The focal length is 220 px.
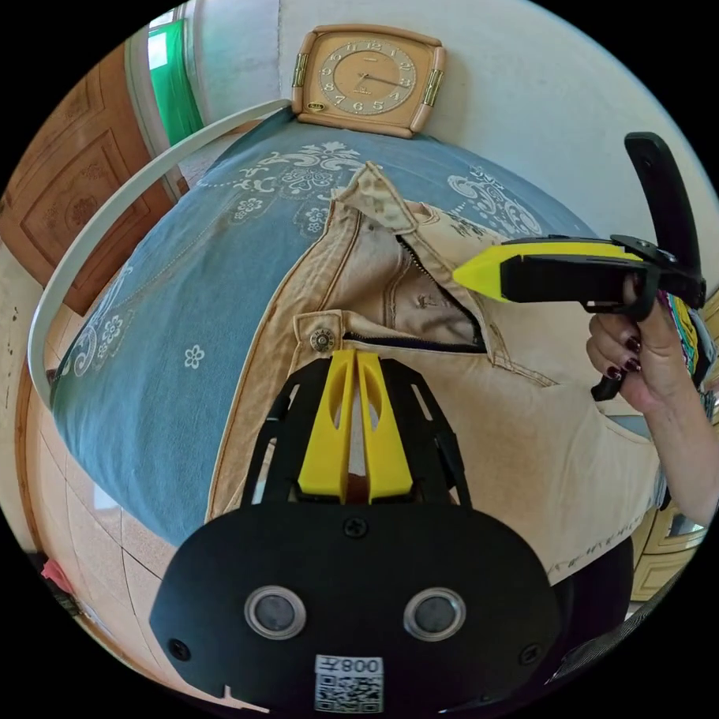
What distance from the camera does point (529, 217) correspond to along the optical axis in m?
0.366

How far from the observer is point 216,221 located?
24.0 cm

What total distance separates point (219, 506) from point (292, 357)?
0.142 m

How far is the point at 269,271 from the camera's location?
0.223 meters

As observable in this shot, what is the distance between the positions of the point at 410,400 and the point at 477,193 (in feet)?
1.673

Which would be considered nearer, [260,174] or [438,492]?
[438,492]

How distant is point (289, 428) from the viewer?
0.077 metres

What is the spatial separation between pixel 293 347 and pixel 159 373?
14.6cm

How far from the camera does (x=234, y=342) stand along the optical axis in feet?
0.626

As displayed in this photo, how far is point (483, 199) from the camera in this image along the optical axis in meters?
0.350

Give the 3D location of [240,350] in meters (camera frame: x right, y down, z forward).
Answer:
(-0.111, -0.008, 0.189)

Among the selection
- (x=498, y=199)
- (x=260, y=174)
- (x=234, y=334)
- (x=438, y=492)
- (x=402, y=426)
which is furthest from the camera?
(x=498, y=199)

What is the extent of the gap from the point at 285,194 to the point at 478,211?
341mm

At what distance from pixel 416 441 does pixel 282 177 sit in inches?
16.98

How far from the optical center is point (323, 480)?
0.205 feet

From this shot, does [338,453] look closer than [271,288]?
Yes

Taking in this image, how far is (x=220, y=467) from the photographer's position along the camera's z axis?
0.145 metres

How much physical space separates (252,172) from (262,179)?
45 mm

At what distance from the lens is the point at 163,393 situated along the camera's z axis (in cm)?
16.2

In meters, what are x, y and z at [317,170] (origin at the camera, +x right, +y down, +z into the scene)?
(-0.074, -0.339, 0.311)

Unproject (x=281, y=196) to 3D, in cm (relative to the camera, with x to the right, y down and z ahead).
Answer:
(-11.7, -24.6, 27.2)

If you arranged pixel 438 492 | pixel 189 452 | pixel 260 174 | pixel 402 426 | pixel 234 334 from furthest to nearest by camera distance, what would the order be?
pixel 260 174 > pixel 234 334 > pixel 189 452 > pixel 402 426 > pixel 438 492

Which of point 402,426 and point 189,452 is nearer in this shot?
point 402,426
